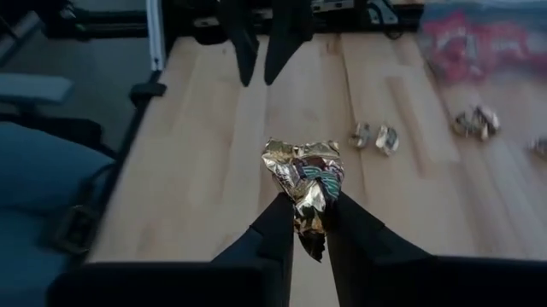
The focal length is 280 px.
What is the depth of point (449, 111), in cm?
42.6
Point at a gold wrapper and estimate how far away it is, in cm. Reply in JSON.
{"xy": [304, 166], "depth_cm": 10.5}
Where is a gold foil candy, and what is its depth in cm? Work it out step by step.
Pixel: (388, 136)
Endpoints: (383, 153), (392, 128)
Span in the image = sqrt((392 - 383)**2 + (153 - 128)**2) = 27 px
Real span ~ 3.9 cm
Depth = focal length * real span / span in the image = 280 * 3.9 / 27 = 40.4 cm
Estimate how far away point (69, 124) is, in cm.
80.3
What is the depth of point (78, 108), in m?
0.80
